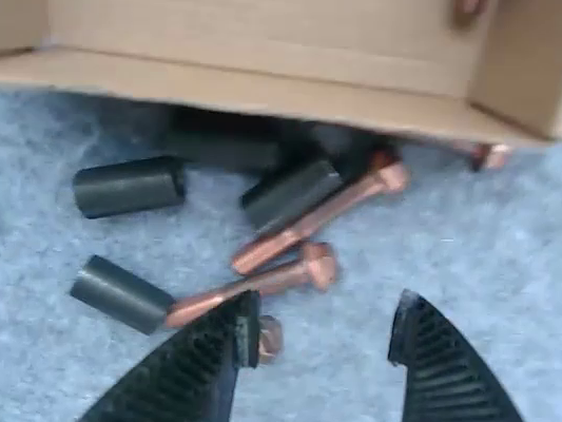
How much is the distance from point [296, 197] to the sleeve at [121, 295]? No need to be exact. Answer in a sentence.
The direct distance between point [296, 197] and the sleeve at [121, 295] works out to 76mm.
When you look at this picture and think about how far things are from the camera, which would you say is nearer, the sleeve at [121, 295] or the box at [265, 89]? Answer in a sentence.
Of the box at [265, 89] and the sleeve at [121, 295], the one nearer the lens is the box.
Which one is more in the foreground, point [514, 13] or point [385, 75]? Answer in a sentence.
Between point [385, 75] and point [514, 13], the nearer to the camera turns out to be point [514, 13].
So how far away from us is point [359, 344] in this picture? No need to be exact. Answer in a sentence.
The camera is separated from point [359, 344] by 200mm.
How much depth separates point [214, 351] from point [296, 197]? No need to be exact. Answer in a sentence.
The depth offset of point [296, 197] relative to point [214, 351] is 56mm.
